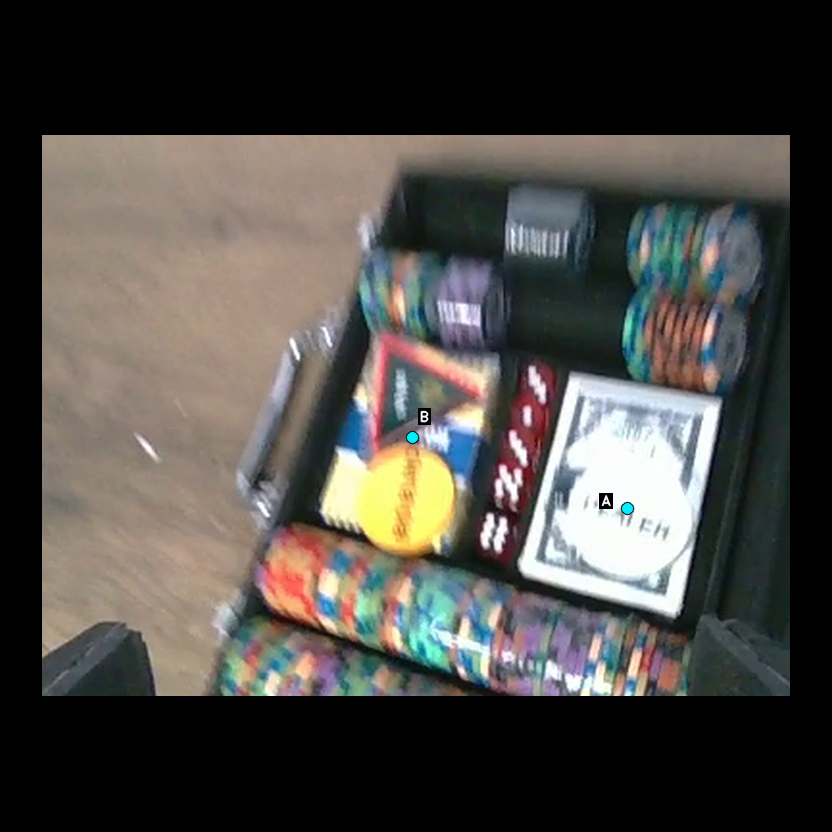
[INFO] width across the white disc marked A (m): 0.047
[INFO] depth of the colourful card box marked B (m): 0.344
